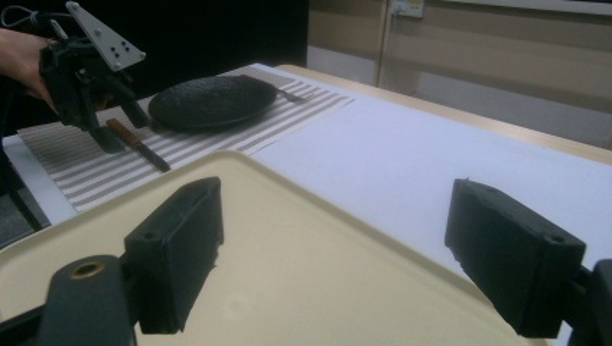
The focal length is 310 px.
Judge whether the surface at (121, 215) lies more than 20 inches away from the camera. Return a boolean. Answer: false
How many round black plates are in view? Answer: Just one
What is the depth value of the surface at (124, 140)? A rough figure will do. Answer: About 18 inches from the camera.
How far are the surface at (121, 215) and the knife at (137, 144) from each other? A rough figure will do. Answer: The distance is about 6 inches.
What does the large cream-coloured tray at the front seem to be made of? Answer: It seems to be made of plastic.
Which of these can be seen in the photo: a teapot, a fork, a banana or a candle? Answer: Fork
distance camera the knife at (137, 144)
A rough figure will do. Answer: Close to 17 inches.
